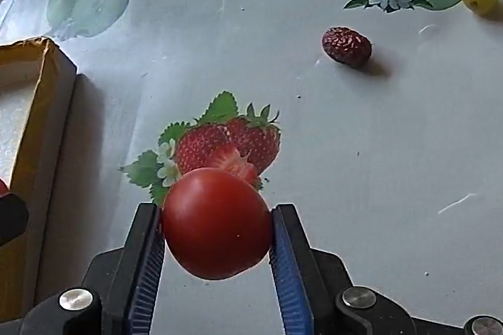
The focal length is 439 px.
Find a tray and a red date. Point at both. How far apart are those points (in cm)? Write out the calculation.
Tray: pixel (39, 113), depth ≈ 26.4 cm
Red date: pixel (346, 45), depth ≈ 23.3 cm
Offset across the image ≈ 18.8 cm
Depth offset = 26.4 - 23.3 = 3.1 cm
Total distance = √(offset across the image² + depth offset²) = √(18.8² + 3.1²) = 19.1 cm
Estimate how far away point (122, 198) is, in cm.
24.9
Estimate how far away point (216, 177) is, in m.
0.12
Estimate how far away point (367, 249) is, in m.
0.18
